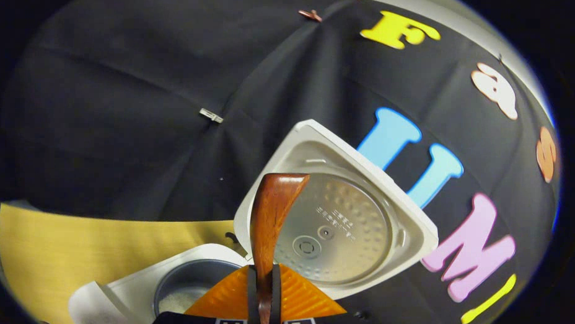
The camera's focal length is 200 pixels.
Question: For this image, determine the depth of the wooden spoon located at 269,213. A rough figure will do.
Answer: 4 inches.

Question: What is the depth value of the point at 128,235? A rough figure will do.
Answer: 13 inches.

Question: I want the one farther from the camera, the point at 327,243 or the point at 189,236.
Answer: The point at 189,236.

